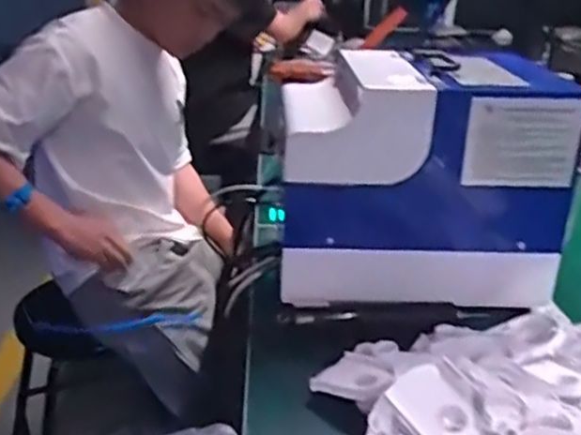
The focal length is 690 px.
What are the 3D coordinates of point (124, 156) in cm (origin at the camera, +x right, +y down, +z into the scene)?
(-26.9, -10.0, 111.1)

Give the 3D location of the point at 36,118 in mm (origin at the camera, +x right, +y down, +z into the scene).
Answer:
(-378, -147, 1014)

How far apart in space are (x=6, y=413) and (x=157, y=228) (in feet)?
2.383

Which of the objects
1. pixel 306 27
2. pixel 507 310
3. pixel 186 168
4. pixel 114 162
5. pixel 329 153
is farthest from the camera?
pixel 306 27

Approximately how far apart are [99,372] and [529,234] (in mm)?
1035

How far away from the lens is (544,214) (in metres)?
0.788

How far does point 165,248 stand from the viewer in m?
1.193

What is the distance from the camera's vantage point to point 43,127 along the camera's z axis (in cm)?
103.8

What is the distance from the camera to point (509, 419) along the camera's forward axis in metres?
0.527

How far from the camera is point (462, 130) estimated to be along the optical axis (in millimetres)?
749

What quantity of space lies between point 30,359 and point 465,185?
3.396 ft

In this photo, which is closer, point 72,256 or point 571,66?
point 72,256

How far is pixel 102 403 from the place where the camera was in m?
1.577

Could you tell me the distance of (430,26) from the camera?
2716 millimetres

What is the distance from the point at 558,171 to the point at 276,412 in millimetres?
410

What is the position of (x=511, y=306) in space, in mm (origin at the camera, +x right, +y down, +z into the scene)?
(263, 106, 839)

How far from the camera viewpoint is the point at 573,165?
0.751 metres

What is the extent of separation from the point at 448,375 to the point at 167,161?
835 mm

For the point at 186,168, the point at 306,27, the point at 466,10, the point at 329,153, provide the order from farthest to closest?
the point at 466,10 > the point at 306,27 > the point at 186,168 > the point at 329,153

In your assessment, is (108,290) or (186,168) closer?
(108,290)

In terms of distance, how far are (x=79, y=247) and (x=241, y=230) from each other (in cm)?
26.8

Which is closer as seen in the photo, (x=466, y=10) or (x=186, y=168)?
(x=186, y=168)

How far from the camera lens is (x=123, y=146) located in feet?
3.592
